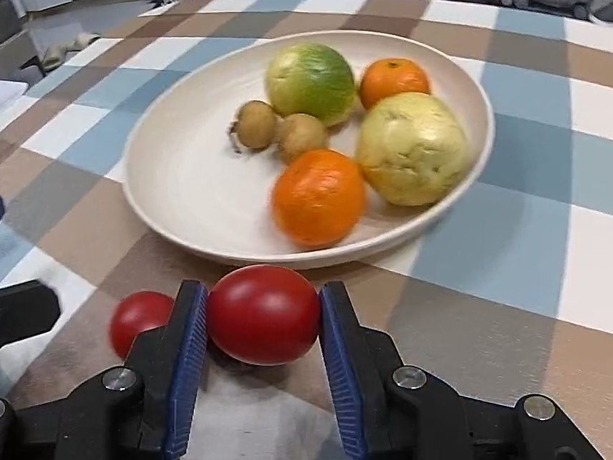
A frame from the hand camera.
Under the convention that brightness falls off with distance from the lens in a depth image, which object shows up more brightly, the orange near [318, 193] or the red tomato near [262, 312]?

The red tomato.

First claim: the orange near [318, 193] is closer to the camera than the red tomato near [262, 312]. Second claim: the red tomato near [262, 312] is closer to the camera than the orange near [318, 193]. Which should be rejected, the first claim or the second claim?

The first claim.

